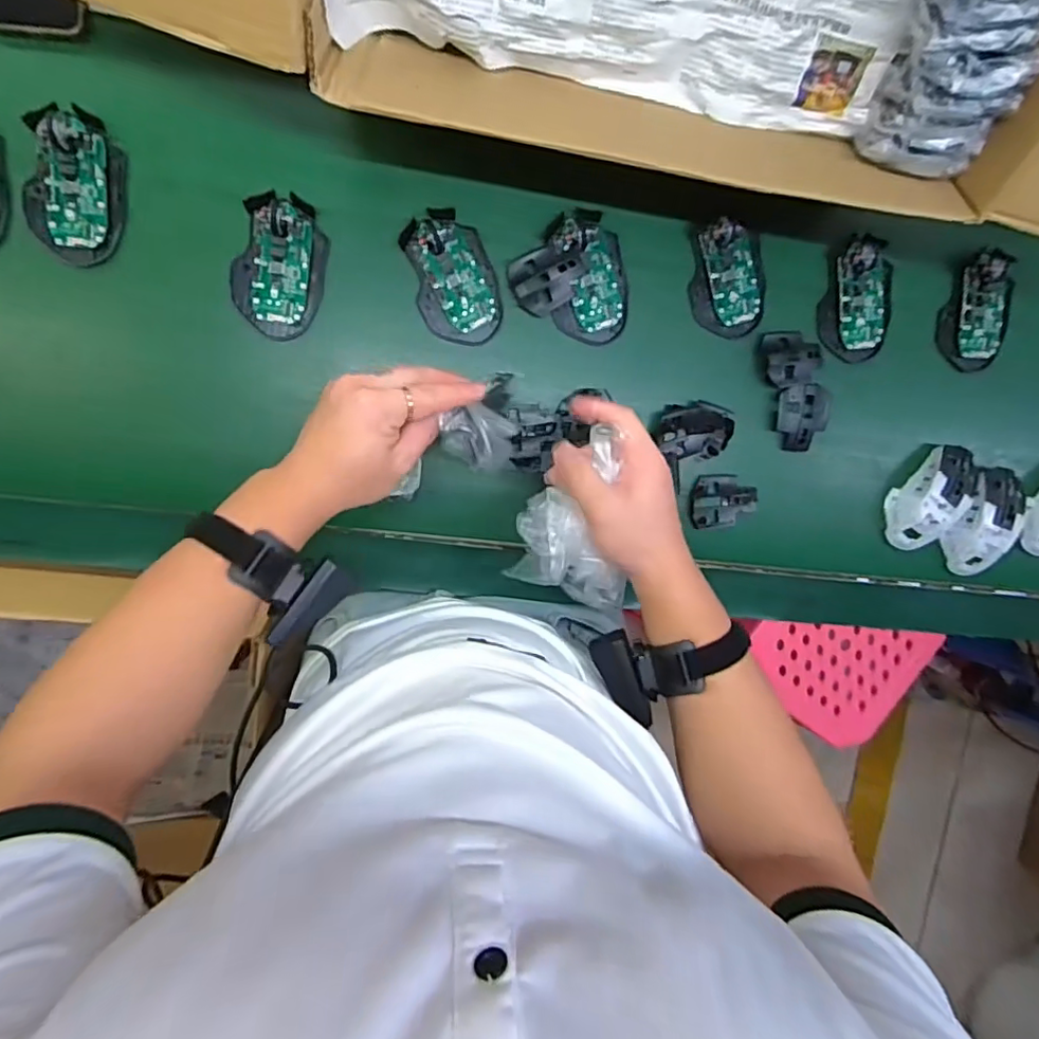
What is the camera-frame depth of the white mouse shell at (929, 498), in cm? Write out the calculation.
Opposite edges: (885, 540), (972, 456)
Real size across the line of sight: about 12.7 cm
Size in the image = sqrt((972 - 885)^2 + (540 - 456)^2) = 121 px
Focal length: about 620 px
Distance from the camera = focal length * real size / size in the image = 620 * 12.7 / 121 = 65.1 cm
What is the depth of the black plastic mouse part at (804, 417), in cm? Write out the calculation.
Opposite edges: (801, 383), (801, 452)
Real size across the line of sight: about 6.9 cm
Size in the image = 452 - 383 = 69 px
Distance from the camera = focal length * real size / size in the image = 620 * 6.9 / 69 = 62.0 cm
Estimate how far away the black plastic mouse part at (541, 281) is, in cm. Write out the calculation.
Opposite edges: (507, 272), (584, 271)
Real size across the line of sight: about 7.0 cm
Size in the image = sqrt((584 - 507)^2 + (272 - 271)^2) = 77 px
Distance from the camera = focal length * real size / size in the image = 620 * 7.0 / 77 = 56.4 cm
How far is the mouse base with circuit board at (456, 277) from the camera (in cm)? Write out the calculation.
Opposite edges: (430, 208), (473, 346)
Real size across the line of sight: about 12.9 cm
Size in the image = sqrt((473 - 430)^2 + (346 - 208)^2) = 145 px
Distance from the camera = focal length * real size / size in the image = 620 * 12.9 / 145 = 55.2 cm
